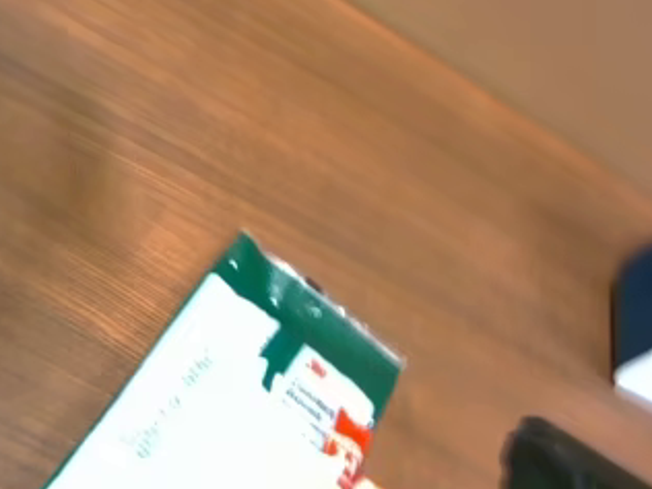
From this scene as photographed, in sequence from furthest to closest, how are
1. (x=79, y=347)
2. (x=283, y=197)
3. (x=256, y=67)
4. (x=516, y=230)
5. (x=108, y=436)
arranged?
(x=516, y=230) → (x=256, y=67) → (x=283, y=197) → (x=79, y=347) → (x=108, y=436)

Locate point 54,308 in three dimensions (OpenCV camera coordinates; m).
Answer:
(-0.155, 0.037, 0.364)

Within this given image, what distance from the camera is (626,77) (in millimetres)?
586

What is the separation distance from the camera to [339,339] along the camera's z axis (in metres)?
0.437

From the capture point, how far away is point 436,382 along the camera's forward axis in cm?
47.1

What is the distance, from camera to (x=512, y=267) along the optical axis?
1.808ft

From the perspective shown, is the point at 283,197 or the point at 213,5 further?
the point at 213,5

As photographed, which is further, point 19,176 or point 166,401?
point 19,176

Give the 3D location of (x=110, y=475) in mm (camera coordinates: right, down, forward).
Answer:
(-110, 118, 332)

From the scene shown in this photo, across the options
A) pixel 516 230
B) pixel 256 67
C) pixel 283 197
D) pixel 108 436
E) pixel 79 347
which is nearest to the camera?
pixel 108 436

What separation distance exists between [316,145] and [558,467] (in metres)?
0.437

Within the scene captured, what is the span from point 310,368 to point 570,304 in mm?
247

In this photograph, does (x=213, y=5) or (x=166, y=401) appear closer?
(x=166, y=401)

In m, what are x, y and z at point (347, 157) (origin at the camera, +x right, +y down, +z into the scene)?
(0.014, -0.066, 0.521)

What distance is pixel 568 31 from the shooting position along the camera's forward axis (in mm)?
569

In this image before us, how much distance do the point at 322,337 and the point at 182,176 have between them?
0.140 metres

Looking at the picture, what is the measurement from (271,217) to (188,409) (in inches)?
6.00

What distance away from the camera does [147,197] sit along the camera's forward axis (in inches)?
16.67

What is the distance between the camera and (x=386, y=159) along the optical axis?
0.539m

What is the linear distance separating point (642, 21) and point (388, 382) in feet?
1.108

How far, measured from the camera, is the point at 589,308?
57.0 cm

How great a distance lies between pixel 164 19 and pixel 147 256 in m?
0.201

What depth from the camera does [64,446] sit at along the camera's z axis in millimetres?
337
